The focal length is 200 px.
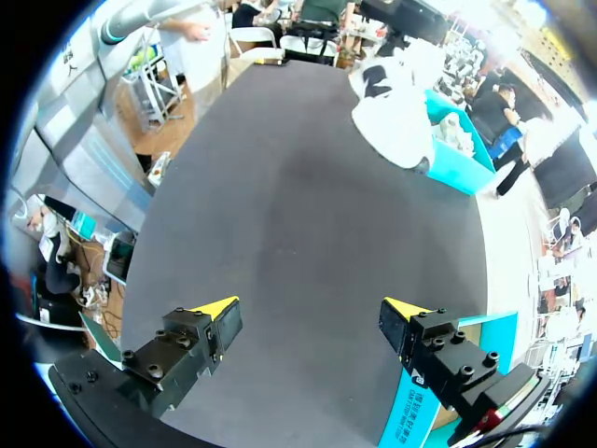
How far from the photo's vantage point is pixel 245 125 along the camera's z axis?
479 millimetres

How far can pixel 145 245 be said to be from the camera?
328 millimetres

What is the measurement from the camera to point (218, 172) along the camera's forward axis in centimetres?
41.6

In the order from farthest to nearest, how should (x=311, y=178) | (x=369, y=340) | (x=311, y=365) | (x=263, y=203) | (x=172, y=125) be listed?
(x=172, y=125) → (x=311, y=178) → (x=263, y=203) → (x=369, y=340) → (x=311, y=365)

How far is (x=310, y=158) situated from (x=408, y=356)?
45.9cm

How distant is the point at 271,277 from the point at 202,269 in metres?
0.140

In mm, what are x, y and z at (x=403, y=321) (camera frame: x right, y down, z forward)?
(45, 46, 82)

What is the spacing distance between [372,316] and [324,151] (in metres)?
0.404

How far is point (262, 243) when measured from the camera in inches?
14.73

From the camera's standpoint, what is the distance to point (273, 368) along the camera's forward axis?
0.293 meters

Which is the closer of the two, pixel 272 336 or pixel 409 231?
pixel 272 336

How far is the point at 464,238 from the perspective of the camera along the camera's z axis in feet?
1.490

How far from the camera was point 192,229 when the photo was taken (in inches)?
14.22

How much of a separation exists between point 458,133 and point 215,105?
32.91 inches

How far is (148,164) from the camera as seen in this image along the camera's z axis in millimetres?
1157

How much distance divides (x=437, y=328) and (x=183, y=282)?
407mm

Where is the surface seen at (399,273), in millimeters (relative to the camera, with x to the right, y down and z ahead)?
(192, 95, 392)

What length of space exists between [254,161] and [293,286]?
0.977 feet

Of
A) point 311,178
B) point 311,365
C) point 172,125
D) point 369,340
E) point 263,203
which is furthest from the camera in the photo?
point 172,125

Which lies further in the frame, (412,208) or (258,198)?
(412,208)

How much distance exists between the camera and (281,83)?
1.912 feet

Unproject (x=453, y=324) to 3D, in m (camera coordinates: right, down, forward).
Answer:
(0.062, 0.042, 0.062)

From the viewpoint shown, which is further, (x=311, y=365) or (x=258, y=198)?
(x=258, y=198)
